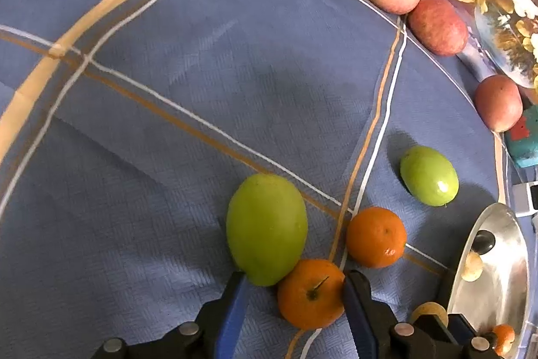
Q: For a person standing where the camera is and facing the same way, which hand, right or left, is farther from the green apple at (x=429, y=176)?
A: Left
Q: To hold on to the small orange at (x=377, y=235) with a single half-width crop, which side should I cut away, left or right?
A: Left
Q: Would the horizontal pixel coordinate of the centre be larger than that of the small orange at (x=377, y=235)?
A: No
Q: Going sideways from the left border of the picture to the large green fruit at (x=267, y=211), would the path cross the green apple at (x=429, y=176)'s horizontal position?
A: No
Q: With y growing downward, would a filter keeping objects whose y is smaller than the y of the green apple at (x=429, y=176) keep the small orange at (x=377, y=235)?
A: No
Q: For an observer way out past the green apple at (x=429, y=176) and the large green fruit at (x=267, y=211), facing the camera, which would be the background object, the large green fruit at (x=267, y=211) or the green apple at (x=429, y=176)?
A: The large green fruit
